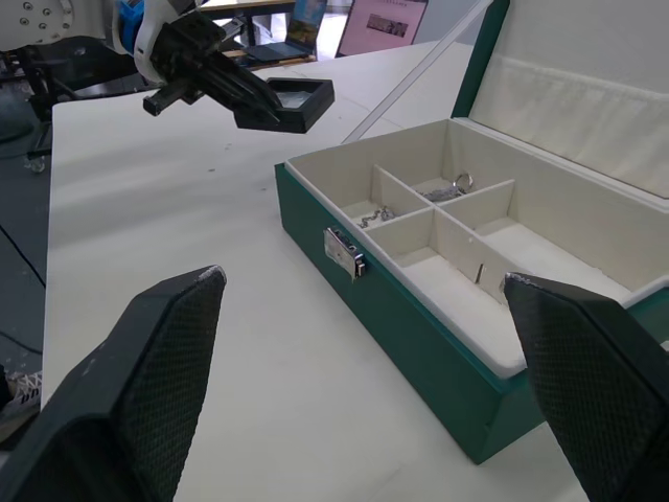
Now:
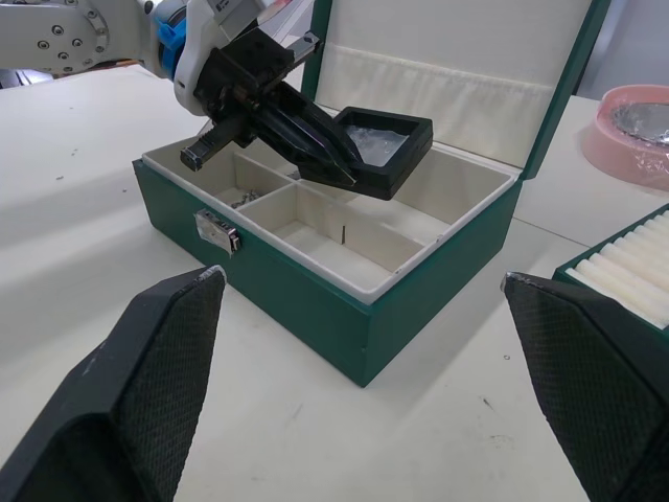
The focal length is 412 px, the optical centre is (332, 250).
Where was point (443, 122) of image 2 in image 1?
[631, 157]
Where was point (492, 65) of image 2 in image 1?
out of view
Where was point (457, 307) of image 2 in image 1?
hidden
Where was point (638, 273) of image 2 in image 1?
out of view
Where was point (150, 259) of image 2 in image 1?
[275, 264]
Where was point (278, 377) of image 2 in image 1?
[381, 425]
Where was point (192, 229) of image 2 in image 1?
[320, 245]
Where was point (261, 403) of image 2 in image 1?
[358, 452]
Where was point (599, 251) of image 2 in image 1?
out of view
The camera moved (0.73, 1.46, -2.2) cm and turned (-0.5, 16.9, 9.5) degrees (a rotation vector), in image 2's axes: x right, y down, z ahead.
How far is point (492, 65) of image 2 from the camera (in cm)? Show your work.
In image 1: out of view, so can't triangulate
Estimated depth ≈ 29.5 cm
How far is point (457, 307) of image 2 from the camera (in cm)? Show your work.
In image 1: hidden, so can't triangulate
Estimated depth ≈ 26.2 cm
